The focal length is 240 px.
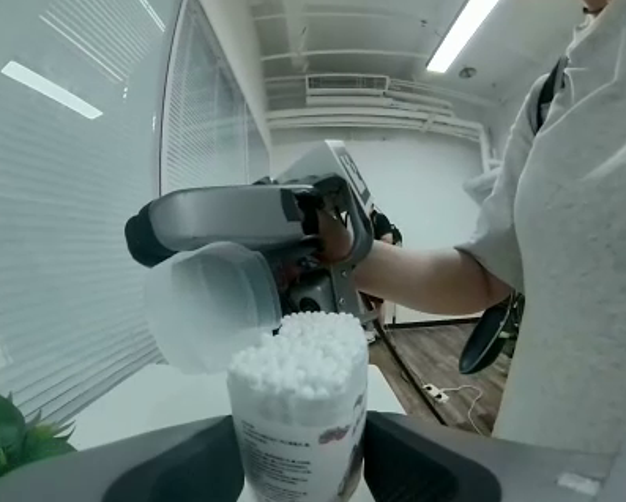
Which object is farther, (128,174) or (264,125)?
(264,125)

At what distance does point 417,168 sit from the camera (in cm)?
307.9

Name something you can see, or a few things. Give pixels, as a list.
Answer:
- translucent lid (208, 310)
- labelled tube (295, 441)

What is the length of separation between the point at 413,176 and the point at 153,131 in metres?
3.091

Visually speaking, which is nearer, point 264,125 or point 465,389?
point 465,389

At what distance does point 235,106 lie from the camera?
1.510 meters

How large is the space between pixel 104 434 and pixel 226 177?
1271 mm

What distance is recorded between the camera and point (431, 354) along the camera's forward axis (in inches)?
85.39

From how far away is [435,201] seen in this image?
3.055 m

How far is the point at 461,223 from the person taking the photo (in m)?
3.042

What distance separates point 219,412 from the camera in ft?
1.056

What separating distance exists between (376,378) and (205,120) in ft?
4.038

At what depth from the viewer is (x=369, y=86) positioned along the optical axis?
7.743ft

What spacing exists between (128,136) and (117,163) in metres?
0.096

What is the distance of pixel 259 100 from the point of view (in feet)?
7.412

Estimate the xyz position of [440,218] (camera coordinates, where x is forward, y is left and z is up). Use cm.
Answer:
(304.2, -170.1, 47.8)

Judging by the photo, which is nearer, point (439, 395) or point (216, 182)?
point (216, 182)

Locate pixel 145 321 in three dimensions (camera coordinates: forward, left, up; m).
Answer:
(0.549, 0.458, -0.175)
